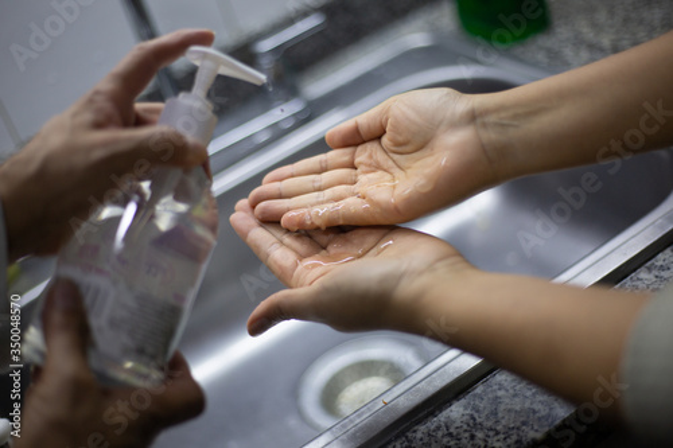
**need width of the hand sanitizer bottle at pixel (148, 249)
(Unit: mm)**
72 mm

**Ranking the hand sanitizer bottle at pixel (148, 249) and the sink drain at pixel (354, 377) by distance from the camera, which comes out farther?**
the sink drain

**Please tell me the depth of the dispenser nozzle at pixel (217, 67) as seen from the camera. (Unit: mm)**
530 mm

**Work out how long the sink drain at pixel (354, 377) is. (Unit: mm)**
104 mm

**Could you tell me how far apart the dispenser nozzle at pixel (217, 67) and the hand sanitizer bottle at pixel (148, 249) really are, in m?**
0.116 m

